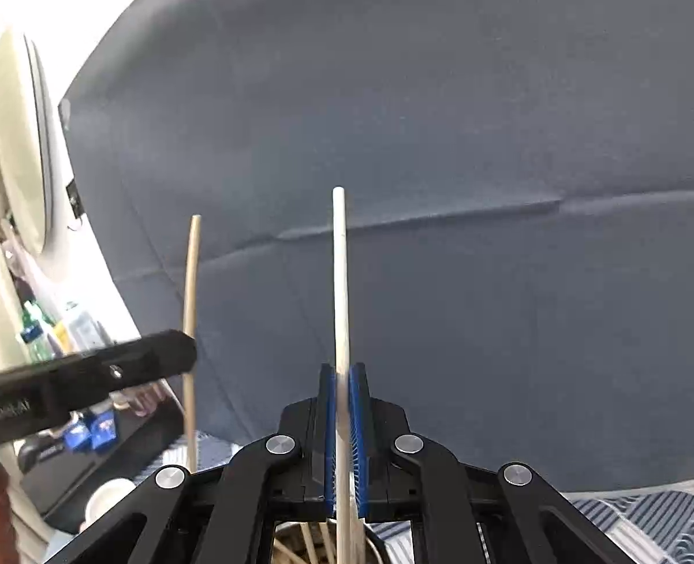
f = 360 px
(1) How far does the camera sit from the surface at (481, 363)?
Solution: 25.5 cm
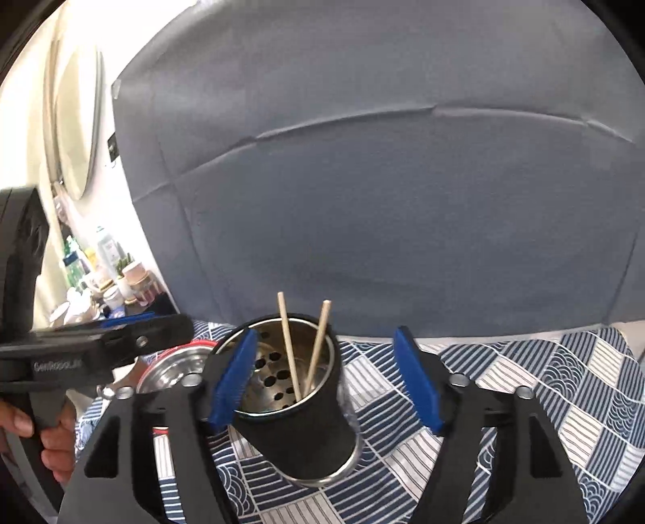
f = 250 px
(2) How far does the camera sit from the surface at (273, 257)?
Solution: 35.9 cm
